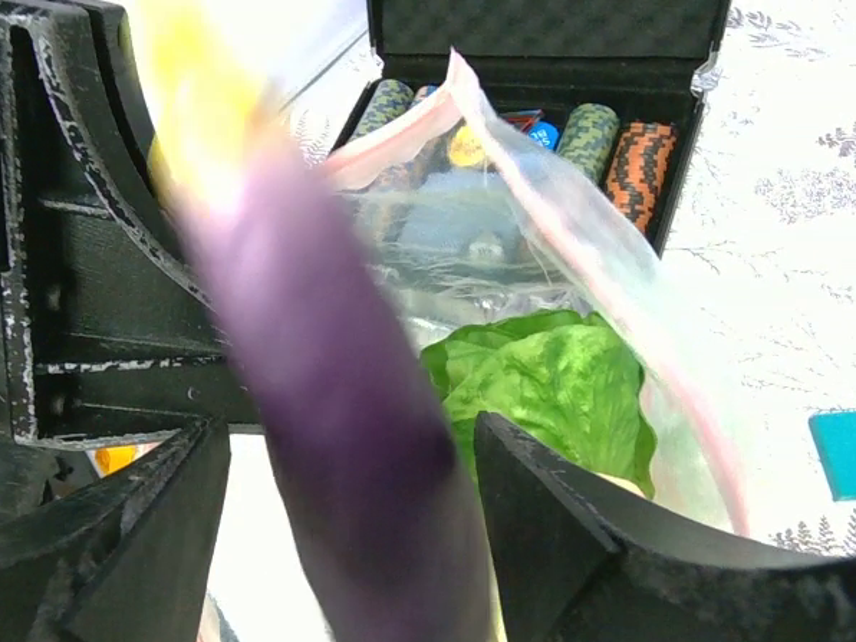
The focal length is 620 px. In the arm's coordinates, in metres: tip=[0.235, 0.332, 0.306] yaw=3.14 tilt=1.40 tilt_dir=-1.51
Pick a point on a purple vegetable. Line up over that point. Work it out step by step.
Purple vegetable: pixel (349, 424)
Where the gripper would land: (519, 594)
Offset right in the image ≈ 0.002 m
Offset up in the image ≈ -0.003 m
Image right, in the arm's axes = (cos(yaw), sin(yaw)) = (cos(3.14), sin(3.14)) = (-1.000, 0.002)
Image up, in the arm's axes = (-sin(yaw), cos(yaw)) = (-0.002, -1.000)
Move = offset right × image right + offset up × image up = 0.002 × (-1.000, 0.002) + (-0.003) × (-0.002, -1.000) = (-0.002, 0.003) m
Goal = tip + move = (0.235, 0.332) + (-0.002, 0.003) = (0.233, 0.335) m
Length of the move = √((-0.002)² + 0.003²) = 0.004 m
Lined up before the move (within 0.02 m)? 0.004 < 0.02, so yes
